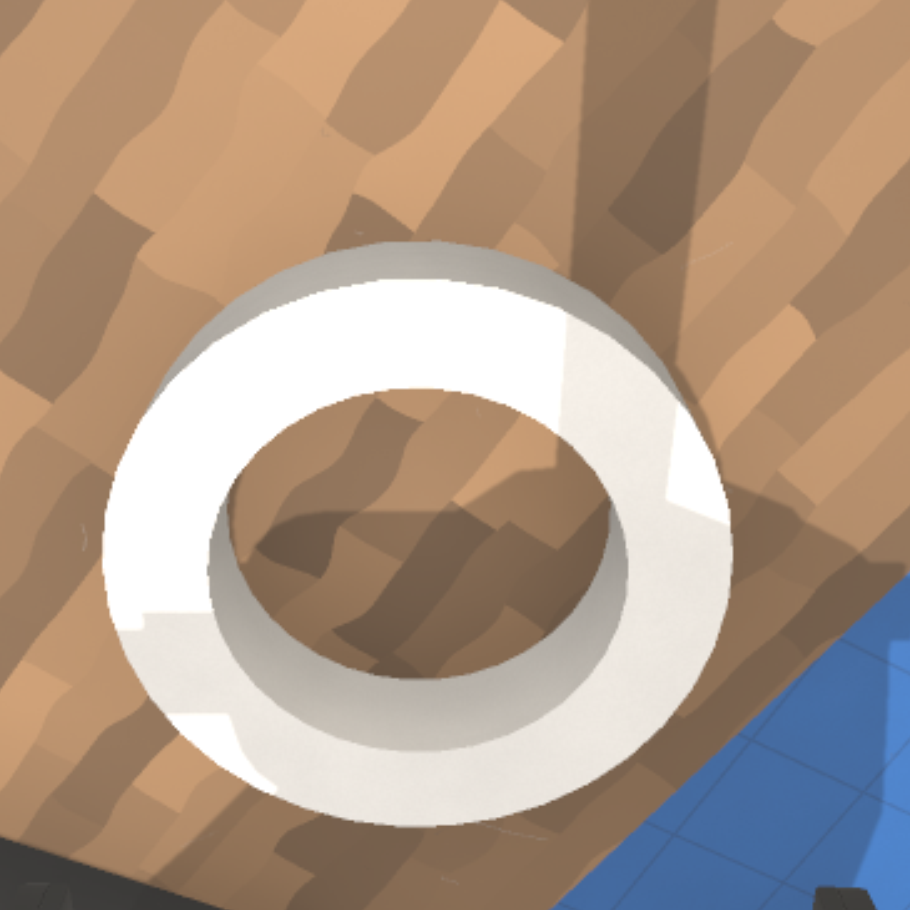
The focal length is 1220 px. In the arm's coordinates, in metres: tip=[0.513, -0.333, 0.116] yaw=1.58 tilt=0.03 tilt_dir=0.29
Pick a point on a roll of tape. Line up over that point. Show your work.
Roll of tape: at (400, 724)
Spot straight below the gripper: (436, 503)
Gap right in the image ~ -0.007 m
Gap up in the image ~ -0.041 m
Image right, in the arm's axes = (cos(yaw), sin(yaw)) = (cos(1.58), sin(1.58)) = (-0.009, 1.000)
Image up, in the arm's axes = (-sin(yaw), cos(yaw)) = (-1.000, -0.009)
Move = gap right * image right + gap up * image up = -0.007 * (-0.009, 1.000) + (-0.041) * (-1.000, -0.009) = (0.041, -0.007) m
Target = tip + move = (0.513, -0.333) + (0.041, -0.007) = (0.554, -0.340) m
Length of the move = sqrt(0.041**2 + (-0.007)**2) = 0.042 m
Lined up before moving (within 0.02 m)? 0.042 >= 0.02, so no
